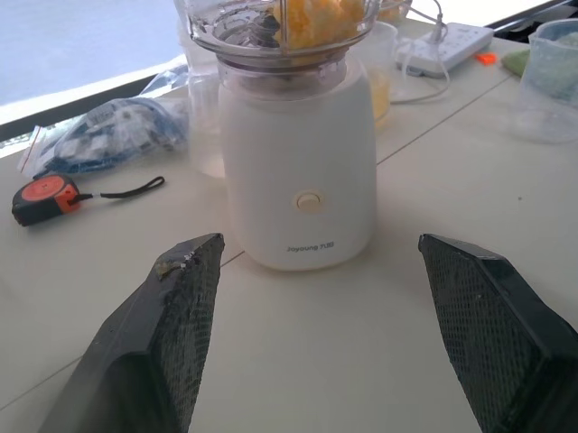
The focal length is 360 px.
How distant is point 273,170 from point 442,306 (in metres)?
0.18

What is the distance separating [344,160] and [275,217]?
0.07 meters

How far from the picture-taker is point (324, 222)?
0.28 meters

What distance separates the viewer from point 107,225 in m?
0.38

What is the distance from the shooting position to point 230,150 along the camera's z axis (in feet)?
0.85

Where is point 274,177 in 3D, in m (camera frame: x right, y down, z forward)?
(-0.009, -0.029, 0.254)

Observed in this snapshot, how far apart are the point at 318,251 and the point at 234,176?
9.1cm

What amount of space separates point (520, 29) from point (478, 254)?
3.450 ft

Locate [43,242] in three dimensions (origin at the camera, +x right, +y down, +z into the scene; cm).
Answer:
(-25.8, 2.6, 37.3)

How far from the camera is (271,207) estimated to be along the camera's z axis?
0.27 meters

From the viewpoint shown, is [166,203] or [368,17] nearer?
[368,17]

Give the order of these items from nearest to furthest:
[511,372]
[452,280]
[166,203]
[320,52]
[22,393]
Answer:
[511,372], [452,280], [320,52], [22,393], [166,203]

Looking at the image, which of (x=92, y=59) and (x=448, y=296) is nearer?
(x=448, y=296)

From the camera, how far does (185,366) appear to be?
69 mm

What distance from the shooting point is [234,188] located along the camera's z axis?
0.920ft

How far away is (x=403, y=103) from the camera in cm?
50.2

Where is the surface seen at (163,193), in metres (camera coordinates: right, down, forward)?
(-0.145, -0.028, 0.415)

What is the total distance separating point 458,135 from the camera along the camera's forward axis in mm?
436

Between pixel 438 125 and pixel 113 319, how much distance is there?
47.2 centimetres

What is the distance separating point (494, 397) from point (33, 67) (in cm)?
82.0

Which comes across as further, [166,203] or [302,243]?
[166,203]

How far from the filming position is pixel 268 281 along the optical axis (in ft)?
1.01

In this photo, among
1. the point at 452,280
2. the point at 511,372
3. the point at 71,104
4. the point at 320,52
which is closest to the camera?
the point at 511,372
